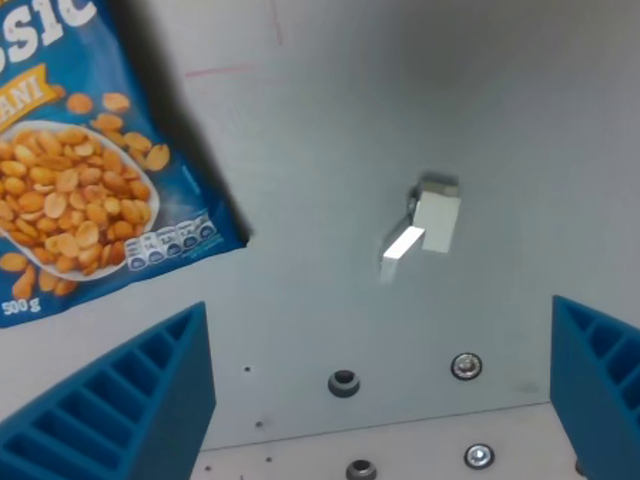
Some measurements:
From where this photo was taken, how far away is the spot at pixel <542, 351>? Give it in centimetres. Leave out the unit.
47.1
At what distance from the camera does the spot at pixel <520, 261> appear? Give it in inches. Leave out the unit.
17.9
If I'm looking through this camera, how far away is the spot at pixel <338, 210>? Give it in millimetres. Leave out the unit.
447
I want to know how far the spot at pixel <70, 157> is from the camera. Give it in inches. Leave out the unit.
16.1
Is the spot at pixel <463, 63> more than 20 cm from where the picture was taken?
Yes.
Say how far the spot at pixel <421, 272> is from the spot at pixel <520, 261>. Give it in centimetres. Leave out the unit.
5.4
